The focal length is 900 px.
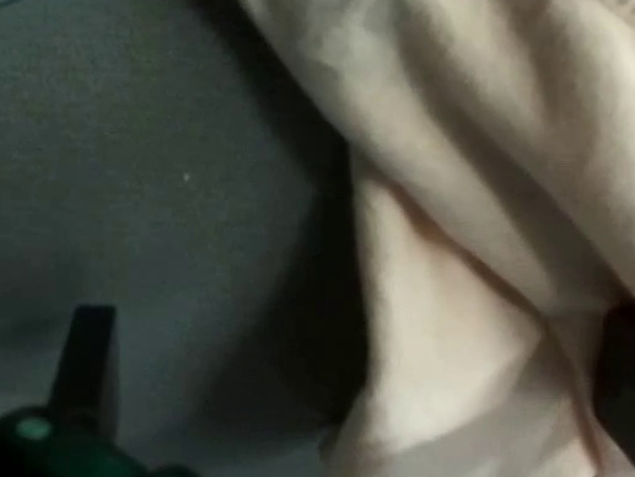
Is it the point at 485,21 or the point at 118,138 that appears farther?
the point at 118,138

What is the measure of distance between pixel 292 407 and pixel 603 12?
125 mm

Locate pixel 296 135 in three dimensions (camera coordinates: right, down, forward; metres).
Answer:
(-0.004, -0.018, 0.158)

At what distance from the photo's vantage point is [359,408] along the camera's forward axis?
16.0 cm

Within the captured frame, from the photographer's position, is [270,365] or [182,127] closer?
[182,127]

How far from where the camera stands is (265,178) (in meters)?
0.16

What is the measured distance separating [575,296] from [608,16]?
5.0cm

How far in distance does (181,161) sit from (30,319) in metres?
0.04

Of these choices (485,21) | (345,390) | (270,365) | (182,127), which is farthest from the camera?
(345,390)

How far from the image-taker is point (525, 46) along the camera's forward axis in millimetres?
137

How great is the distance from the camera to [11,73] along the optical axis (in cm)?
15.5

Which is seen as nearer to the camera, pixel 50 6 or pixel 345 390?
pixel 50 6

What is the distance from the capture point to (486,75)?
138 mm

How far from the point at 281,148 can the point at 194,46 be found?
24mm

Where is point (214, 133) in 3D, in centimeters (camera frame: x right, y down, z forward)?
(-1.8, -1.9, 15.7)

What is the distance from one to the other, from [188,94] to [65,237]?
35 mm

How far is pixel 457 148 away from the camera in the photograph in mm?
147

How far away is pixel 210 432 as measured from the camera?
0.718ft

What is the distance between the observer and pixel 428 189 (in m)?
0.15

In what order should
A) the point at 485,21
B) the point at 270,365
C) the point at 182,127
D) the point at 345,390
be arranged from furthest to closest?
the point at 345,390, the point at 270,365, the point at 182,127, the point at 485,21

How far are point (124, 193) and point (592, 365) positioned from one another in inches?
3.51

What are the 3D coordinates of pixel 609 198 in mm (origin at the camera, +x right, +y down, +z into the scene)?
(43, -6, 144)

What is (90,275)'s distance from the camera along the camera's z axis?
0.544 ft
